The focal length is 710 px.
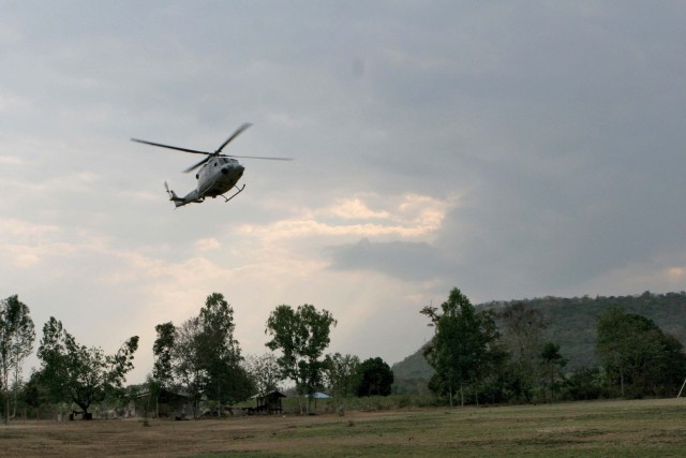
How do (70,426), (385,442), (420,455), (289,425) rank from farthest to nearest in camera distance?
(70,426) → (289,425) → (385,442) → (420,455)

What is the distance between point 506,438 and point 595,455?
26.1 feet

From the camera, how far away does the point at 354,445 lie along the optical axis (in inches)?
1125

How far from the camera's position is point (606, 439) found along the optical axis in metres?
25.2

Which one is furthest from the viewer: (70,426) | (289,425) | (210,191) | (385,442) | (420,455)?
(70,426)

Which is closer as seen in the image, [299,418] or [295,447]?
[295,447]

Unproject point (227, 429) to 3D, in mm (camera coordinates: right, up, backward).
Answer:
(-8464, -14724, -52281)

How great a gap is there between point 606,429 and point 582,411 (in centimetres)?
2047

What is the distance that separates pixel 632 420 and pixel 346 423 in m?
22.1

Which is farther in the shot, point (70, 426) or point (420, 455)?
point (70, 426)

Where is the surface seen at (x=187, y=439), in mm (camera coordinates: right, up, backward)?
(-8991, -12111, -41031)

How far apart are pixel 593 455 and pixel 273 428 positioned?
32505mm

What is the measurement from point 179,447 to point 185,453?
4391 mm

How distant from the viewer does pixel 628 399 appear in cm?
7938

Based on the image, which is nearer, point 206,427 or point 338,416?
point 206,427

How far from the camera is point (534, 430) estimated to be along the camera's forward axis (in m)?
31.4

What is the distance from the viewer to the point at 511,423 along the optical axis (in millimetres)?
38562

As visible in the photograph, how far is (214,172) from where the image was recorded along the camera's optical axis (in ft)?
130

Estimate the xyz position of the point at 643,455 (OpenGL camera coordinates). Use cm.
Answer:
(835, -628, -1977)

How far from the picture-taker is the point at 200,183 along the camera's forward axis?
135ft

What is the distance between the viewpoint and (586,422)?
115ft

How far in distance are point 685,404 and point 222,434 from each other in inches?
1236

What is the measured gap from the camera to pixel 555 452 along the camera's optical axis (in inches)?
870
